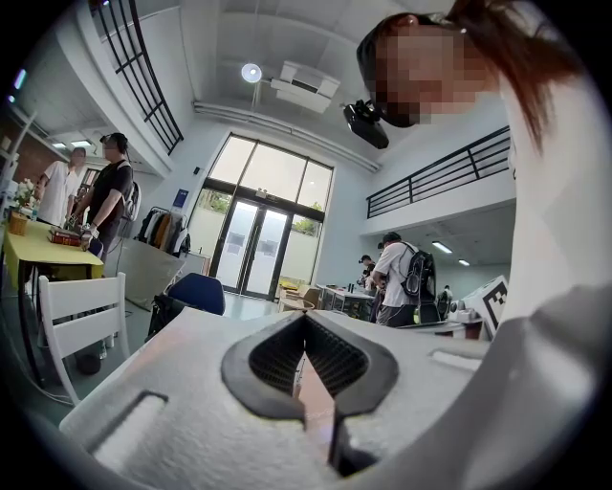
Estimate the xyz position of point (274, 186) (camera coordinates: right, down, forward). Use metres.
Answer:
(-0.889, -1.598, 3.956)

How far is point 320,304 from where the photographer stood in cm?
299.3

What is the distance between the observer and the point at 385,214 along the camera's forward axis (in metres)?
3.54

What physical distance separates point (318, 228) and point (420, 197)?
2778mm

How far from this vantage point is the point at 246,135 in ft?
12.29

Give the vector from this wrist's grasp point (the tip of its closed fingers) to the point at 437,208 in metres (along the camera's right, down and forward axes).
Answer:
(2.547, -0.706, 2.093)

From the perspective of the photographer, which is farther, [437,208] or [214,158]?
[214,158]

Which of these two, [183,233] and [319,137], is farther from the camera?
[319,137]

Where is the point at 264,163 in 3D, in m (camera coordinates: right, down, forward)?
(-1.241, -2.354, 3.937)

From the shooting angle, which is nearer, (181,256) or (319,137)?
(181,256)

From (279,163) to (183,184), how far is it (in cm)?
276.3

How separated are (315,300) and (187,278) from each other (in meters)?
2.51

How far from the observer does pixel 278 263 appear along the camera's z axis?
12.394 ft

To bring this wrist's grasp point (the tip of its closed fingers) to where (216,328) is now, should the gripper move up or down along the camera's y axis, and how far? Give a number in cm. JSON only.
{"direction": "down", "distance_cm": 30.6}

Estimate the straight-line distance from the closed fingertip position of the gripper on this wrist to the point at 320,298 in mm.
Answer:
3204

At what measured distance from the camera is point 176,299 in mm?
789

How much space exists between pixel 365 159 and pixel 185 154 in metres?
5.34

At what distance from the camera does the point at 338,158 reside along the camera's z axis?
4.33 meters

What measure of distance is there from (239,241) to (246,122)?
11.484ft

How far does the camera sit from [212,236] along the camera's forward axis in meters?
3.30

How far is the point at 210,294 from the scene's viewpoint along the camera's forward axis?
3.094 ft

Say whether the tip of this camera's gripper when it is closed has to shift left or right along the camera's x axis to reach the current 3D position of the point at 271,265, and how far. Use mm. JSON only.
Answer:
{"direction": "left", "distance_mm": 928}

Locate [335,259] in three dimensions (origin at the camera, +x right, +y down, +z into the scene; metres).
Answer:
(0.816, 0.506, 3.965)

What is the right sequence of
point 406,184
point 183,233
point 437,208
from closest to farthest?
point 437,208, point 183,233, point 406,184

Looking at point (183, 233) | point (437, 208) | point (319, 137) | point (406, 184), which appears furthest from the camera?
point (319, 137)

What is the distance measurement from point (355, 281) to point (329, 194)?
2737 millimetres

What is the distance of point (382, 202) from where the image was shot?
3953 mm
